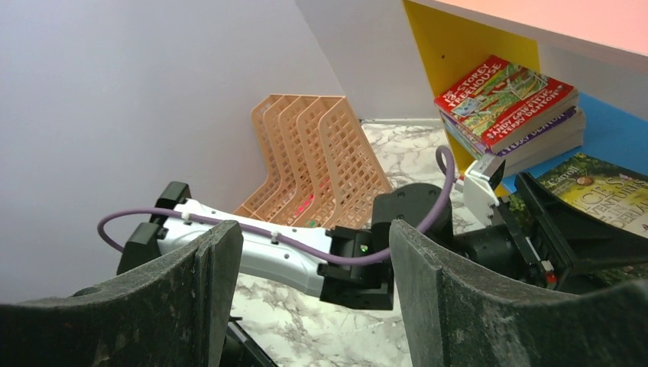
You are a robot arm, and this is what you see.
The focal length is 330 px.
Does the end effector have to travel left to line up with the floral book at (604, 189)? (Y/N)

N

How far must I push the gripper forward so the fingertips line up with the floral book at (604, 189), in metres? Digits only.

0.166

